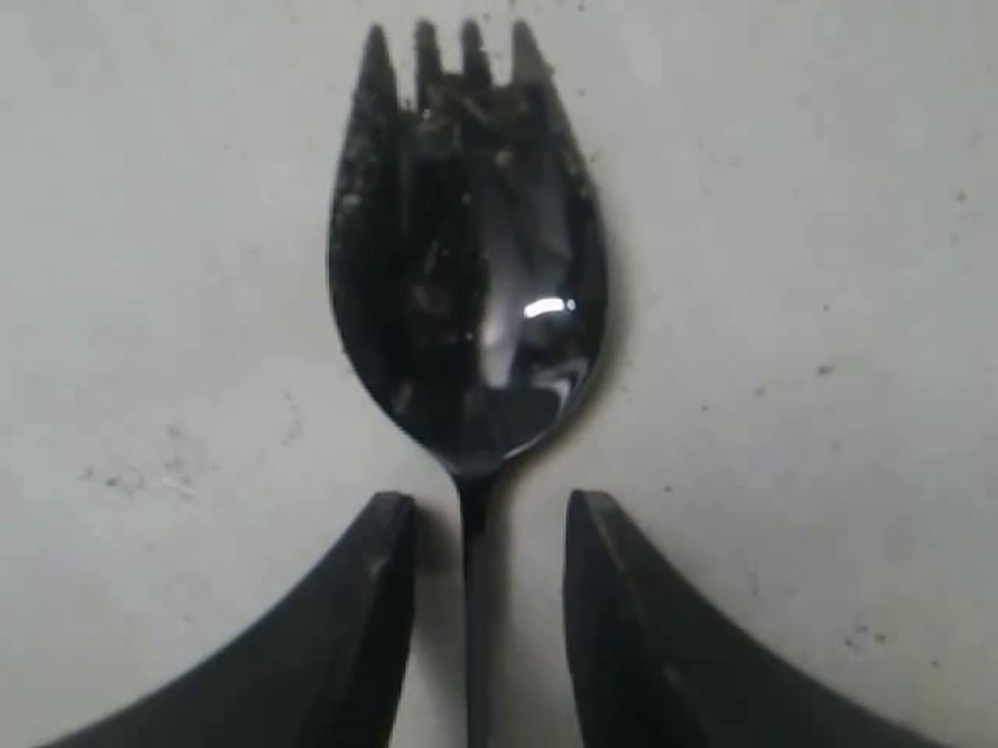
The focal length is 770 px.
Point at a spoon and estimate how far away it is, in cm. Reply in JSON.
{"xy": [468, 295], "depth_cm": 10.5}
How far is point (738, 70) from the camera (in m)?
0.100
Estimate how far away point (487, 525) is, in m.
0.125
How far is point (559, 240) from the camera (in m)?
0.101
